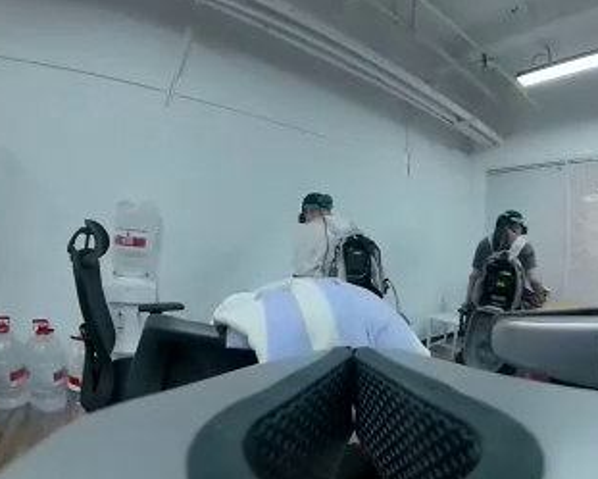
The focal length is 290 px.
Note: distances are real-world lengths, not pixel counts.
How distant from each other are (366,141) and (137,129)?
1969 millimetres

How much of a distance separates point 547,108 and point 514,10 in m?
1.298

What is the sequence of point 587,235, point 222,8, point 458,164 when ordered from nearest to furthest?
point 222,8 → point 587,235 → point 458,164

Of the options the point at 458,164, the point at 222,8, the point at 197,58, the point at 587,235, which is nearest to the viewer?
the point at 222,8

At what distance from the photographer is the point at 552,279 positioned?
246.2 cm

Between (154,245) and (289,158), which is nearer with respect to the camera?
(154,245)

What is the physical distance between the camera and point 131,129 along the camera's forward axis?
1.735 metres

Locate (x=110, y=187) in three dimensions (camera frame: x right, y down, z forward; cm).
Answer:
(-120.0, -30.0, 170.6)

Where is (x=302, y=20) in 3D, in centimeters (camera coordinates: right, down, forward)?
(-2.0, -147.7, 165.3)

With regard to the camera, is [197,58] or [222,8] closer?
[222,8]

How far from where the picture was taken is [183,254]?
6.416 feet

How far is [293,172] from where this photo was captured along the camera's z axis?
2310 mm

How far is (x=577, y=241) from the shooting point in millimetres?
2238

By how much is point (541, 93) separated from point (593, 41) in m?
0.917

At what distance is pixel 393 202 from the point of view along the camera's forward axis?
2.851 meters

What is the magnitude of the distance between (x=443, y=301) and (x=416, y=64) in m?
2.877

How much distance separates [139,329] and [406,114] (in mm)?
3170

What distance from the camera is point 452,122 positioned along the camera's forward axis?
2.715 meters

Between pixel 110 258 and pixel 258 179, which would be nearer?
pixel 110 258

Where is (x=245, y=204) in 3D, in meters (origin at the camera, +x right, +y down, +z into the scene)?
(-0.400, -0.251, 2.140)

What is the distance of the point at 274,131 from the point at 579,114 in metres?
3.354

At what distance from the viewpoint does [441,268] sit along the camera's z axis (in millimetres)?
3283

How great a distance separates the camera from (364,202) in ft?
8.745
